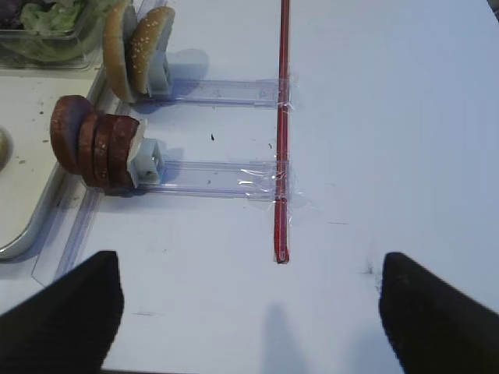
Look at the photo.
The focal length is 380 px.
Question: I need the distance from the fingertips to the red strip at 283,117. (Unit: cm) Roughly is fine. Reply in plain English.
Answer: I estimate 27 cm.

